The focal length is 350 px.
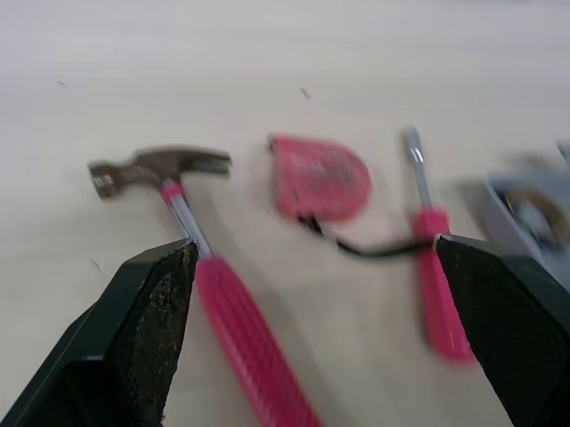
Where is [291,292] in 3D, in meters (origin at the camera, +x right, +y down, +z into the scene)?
(0.001, 0.035, 0.157)

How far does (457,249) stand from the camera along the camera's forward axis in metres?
0.09

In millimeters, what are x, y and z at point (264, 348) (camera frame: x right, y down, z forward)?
(-9, 50, 132)

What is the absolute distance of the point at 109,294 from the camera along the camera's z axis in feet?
0.21

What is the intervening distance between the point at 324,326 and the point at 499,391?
3.20 inches

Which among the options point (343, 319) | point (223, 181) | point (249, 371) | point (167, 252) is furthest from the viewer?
point (223, 181)

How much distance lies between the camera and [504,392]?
0.241 ft

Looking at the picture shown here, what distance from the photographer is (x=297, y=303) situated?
6.06 inches

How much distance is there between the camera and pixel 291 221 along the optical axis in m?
0.18

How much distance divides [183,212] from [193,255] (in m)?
0.07

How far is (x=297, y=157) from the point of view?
20.4 centimetres

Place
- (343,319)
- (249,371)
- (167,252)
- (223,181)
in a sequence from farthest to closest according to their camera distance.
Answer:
(223,181) → (343,319) → (249,371) → (167,252)

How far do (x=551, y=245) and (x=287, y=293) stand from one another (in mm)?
153

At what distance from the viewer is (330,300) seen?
6.24 inches

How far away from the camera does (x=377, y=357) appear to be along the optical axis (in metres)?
0.15

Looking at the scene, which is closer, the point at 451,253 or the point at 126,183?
the point at 451,253

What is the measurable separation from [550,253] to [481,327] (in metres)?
0.15

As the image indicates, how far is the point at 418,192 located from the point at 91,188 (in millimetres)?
177

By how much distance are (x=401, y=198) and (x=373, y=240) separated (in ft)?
0.12

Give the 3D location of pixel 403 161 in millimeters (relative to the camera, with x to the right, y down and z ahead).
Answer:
(72, -33, 224)

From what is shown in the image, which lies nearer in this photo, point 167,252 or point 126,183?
point 167,252

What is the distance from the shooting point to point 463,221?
7.95 inches

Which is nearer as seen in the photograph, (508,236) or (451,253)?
(451,253)
